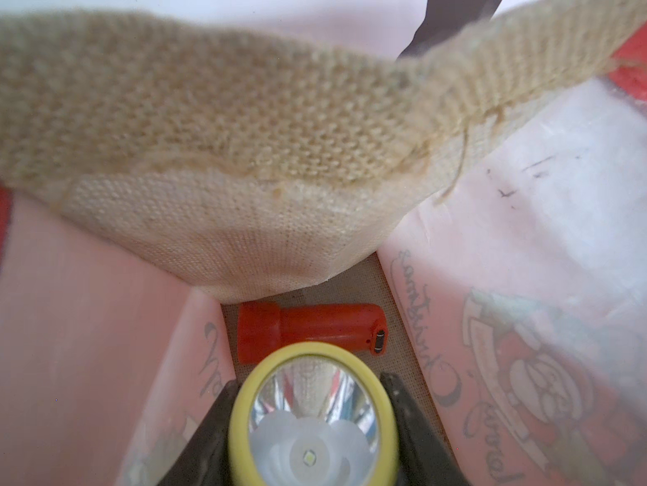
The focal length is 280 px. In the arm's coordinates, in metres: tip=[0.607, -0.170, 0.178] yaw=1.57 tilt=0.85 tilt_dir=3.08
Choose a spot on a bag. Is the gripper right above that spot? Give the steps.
Bag: pixel (206, 108)
Spot straight below the gripper: (306, 396)
Offset right in the picture ≈ -0.021 m
Offset up in the picture ≈ 0.047 m
Picture right, in the arm's axes = (cos(yaw), sin(yaw)) = (cos(1.57), sin(1.57)) = (0.001, 1.000)
Picture up, in the arm's axes = (-sin(yaw), cos(yaw)) = (-1.000, 0.001)
Move = offset right × picture right + offset up × picture up = -0.021 × (0.001, 1.000) + 0.047 × (-1.000, 0.001) = (-0.047, -0.021) m
New position = tip + move = (0.607, -0.170) + (-0.047, -0.021) = (0.560, -0.191) m
Distance to move = √((-0.047)² + (-0.021)²) = 0.051 m
Lined up (within 0.02 m)? 0.051 ≥ 0.02, so no
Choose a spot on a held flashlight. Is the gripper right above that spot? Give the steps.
Held flashlight: pixel (311, 436)
Spot straight below the gripper: (306, 396)
Offset right in the picture ≈ 0.000 m
Offset up in the picture ≈ -0.007 m
Picture right, in the arm's axes = (cos(yaw), sin(yaw)) = (cos(1.57), sin(1.57)) = (0.001, 1.000)
Picture up, in the arm's axes = (-sin(yaw), cos(yaw)) = (-1.000, 0.001)
Move = offset right × picture right + offset up × picture up = 0.000 × (0.001, 1.000) + (-0.007) × (-1.000, 0.001) = (0.007, 0.000) m
New position = tip + move = (0.607, -0.170) + (0.007, 0.000) = (0.614, -0.170) m
Distance to move = √(0.007² + 0.000²) = 0.007 m
Lined up (within 0.02 m)? 0.007 < 0.02, so yes
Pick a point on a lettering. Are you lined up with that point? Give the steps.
Lettering: pixel (415, 298)
Spot straight below the gripper: (306, 396)
Offset right in the picture ≈ 0.100 m
Offset up in the picture ≈ 0.055 m
Picture right, in the arm's axes = (cos(yaw), sin(yaw)) = (cos(1.57), sin(1.57)) = (0.001, 1.000)
Picture up, in the arm's axes = (-sin(yaw), cos(yaw)) = (-1.000, 0.001)
Move = offset right × picture right + offset up × picture up = 0.100 × (0.001, 1.000) + 0.055 × (-1.000, 0.001) = (-0.055, 0.100) m
New position = tip + move = (0.607, -0.170) + (-0.055, 0.100) = (0.552, -0.070) m
Distance to move = √((-0.055)² + 0.100²) = 0.114 m
Lined up (within 0.02 m)? 0.114 ≥ 0.02, so no
